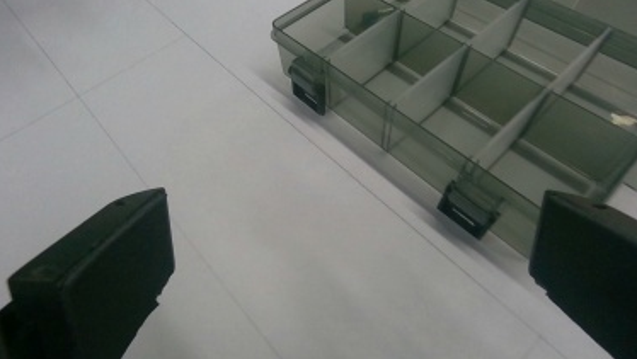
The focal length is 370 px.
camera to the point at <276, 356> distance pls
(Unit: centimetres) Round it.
Maybe 17 centimetres.
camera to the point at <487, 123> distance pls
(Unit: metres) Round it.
That's 0.23 metres.
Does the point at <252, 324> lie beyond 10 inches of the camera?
no
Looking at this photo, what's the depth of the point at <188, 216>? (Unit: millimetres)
Around 209 millimetres.
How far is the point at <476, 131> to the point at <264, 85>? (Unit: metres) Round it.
About 0.14 metres.
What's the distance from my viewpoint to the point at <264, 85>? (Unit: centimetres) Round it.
The camera is 26 centimetres from the point at <264, 85>.
